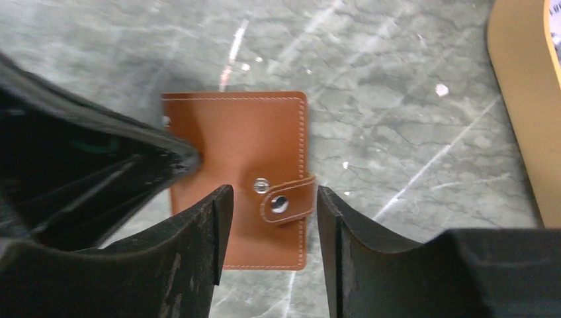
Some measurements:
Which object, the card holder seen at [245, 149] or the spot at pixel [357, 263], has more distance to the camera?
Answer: card holder seen at [245, 149]
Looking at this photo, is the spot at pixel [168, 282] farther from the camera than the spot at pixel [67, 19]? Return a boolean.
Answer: False
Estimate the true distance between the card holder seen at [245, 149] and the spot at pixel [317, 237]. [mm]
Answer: 74
